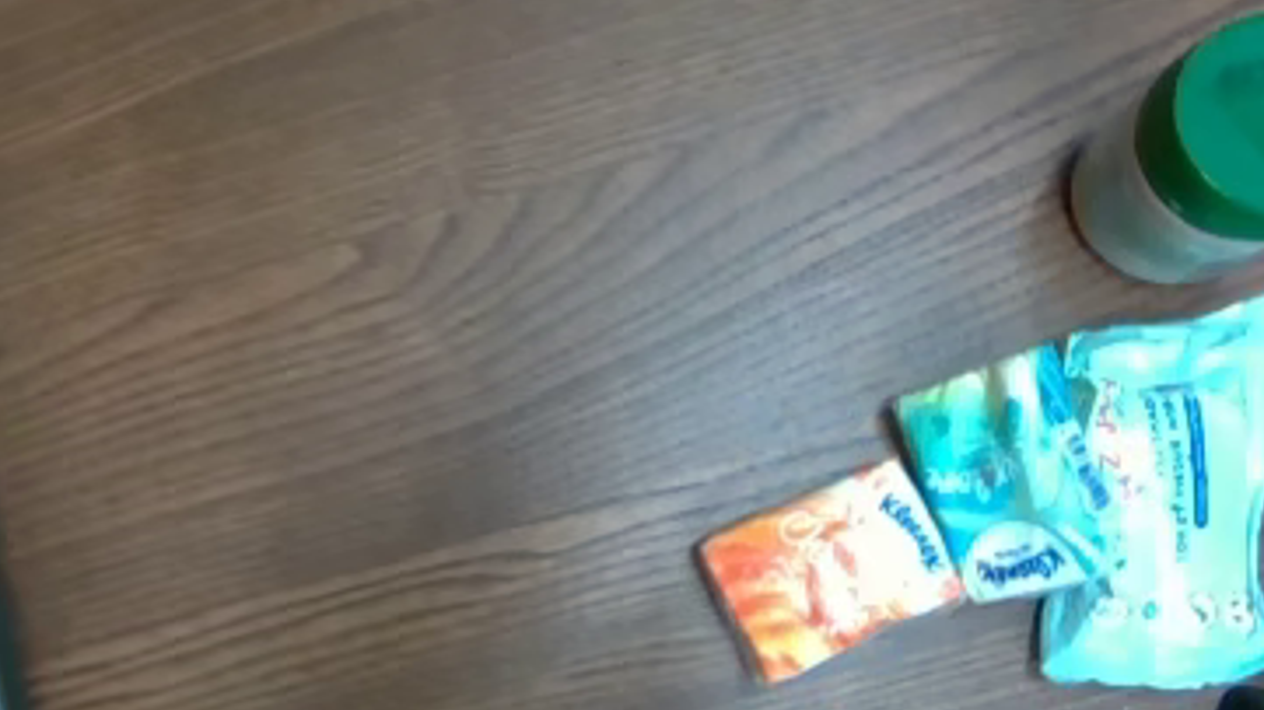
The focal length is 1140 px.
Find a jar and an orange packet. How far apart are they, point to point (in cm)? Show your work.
Jar: at (1255, 145), depth ~ 33.1 cm
Orange packet: at (835, 564), depth ~ 37.4 cm
Gap in the image plane ~ 17.2 cm
Depth gap = 37.4 - 33.1 = 4.3 cm
Straight-line distance = sqrt(gap in the image plane**2 + depth gap**2) = sqrt(17.2**2 + 4.3**2) = 17.7 cm
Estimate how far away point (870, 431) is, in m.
0.41
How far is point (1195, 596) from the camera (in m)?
0.37
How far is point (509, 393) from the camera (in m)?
0.42
